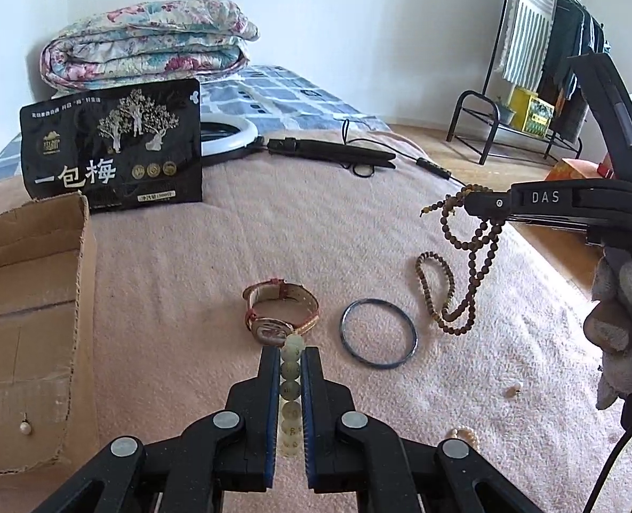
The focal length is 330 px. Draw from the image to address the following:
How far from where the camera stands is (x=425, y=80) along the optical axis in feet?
5.99

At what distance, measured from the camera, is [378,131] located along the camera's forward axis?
68.9 centimetres

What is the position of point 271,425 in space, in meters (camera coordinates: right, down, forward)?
(-0.010, 0.041, 0.072)

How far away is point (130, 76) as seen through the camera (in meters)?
0.84

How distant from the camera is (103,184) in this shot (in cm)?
32.4

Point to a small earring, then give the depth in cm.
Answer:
(513,390), 24.2 cm

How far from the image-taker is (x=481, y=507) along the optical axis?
0.138 ft

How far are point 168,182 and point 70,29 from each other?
894 millimetres

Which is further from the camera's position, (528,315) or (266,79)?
(266,79)

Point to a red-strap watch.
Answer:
(281, 309)

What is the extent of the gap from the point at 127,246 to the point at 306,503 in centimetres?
29.1

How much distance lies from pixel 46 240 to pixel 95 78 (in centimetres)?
86.6

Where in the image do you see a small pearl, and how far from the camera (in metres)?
(26, 429), 0.135 metres

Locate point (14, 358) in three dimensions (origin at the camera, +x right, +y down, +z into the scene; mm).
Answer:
(-246, 81, 174)

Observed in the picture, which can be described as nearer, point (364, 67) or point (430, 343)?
point (430, 343)

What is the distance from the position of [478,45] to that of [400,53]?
0.68 m

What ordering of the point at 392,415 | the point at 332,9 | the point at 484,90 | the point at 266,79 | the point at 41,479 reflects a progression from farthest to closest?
the point at 484,90 → the point at 332,9 → the point at 266,79 → the point at 392,415 → the point at 41,479

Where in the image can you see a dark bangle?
(378, 332)

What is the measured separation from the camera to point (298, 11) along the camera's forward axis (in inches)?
51.47

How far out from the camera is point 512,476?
0.18 m

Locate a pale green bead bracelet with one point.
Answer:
(290, 389)

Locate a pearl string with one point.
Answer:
(463,434)

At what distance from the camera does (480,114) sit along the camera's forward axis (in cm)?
175.6
